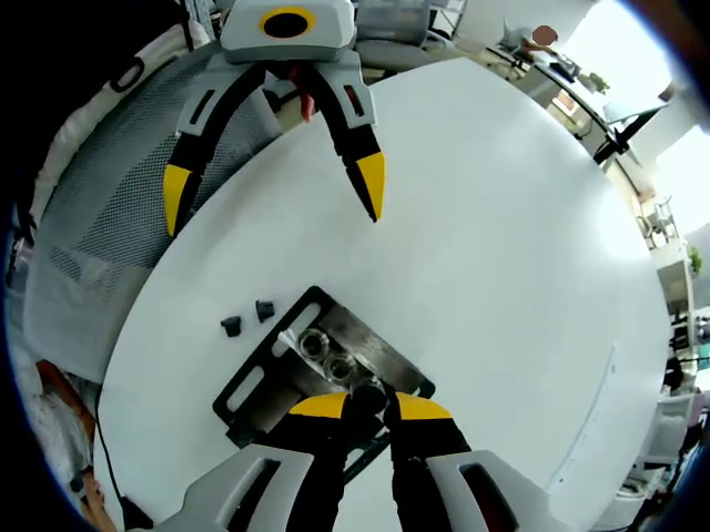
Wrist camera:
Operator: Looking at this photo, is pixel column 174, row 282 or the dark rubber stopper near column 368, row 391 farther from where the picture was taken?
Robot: Pixel column 174, row 282 lies farther out.
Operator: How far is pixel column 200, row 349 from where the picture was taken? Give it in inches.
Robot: Depth: 6.9 in.
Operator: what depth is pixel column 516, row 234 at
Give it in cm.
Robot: About 23.2 cm from the camera.
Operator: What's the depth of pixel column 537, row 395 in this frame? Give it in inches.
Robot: It's roughly 7.5 in from the lens.
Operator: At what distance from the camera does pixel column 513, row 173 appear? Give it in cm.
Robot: It's 25.6 cm away.
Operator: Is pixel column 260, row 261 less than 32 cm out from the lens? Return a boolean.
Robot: True
